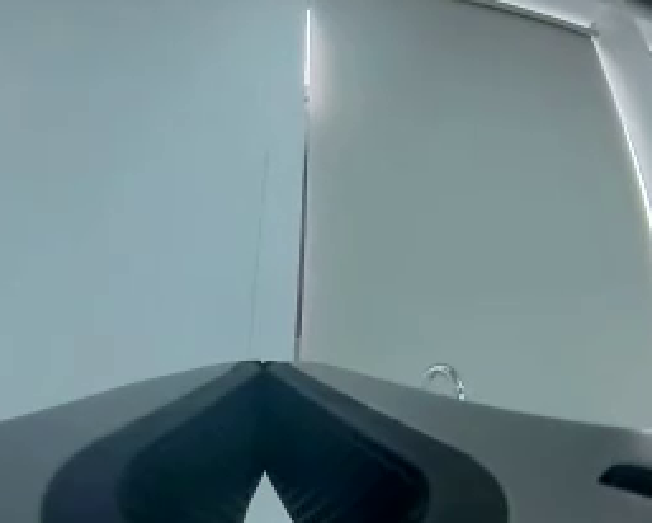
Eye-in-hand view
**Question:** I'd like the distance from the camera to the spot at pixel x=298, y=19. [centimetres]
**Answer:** 106.5

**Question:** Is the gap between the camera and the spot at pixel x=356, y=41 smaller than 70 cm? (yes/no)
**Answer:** no

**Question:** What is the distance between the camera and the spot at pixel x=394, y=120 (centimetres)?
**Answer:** 123.6

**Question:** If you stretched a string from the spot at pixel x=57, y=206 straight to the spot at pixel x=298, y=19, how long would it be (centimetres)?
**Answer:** 92.5

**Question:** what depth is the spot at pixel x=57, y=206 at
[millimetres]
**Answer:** 796

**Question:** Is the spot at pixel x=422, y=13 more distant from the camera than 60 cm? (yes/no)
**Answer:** yes

